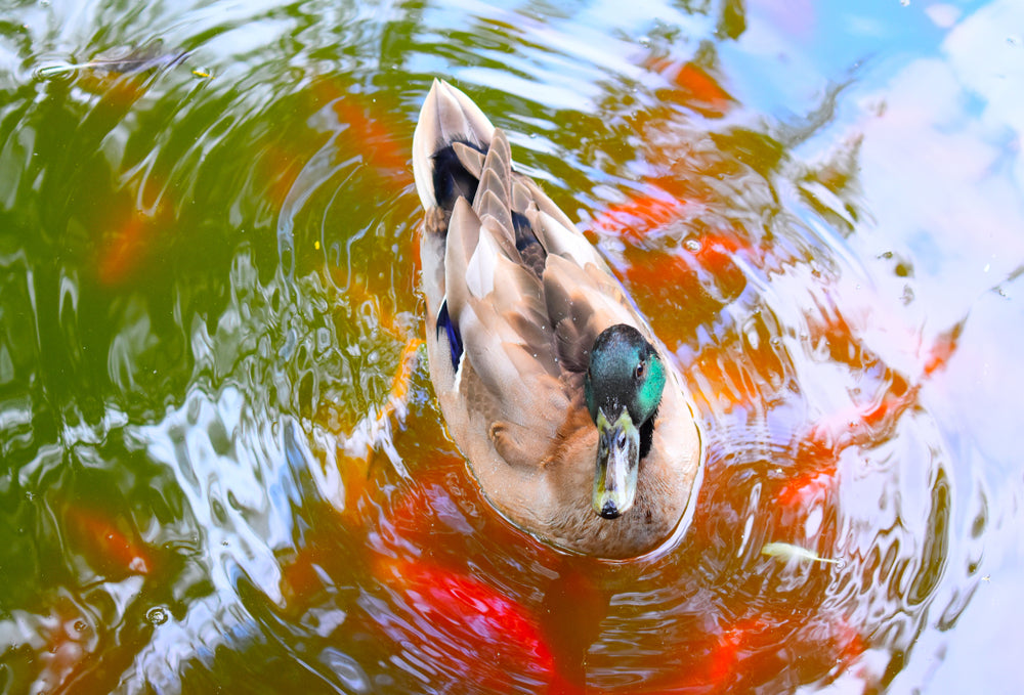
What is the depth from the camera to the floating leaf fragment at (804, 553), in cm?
358.0
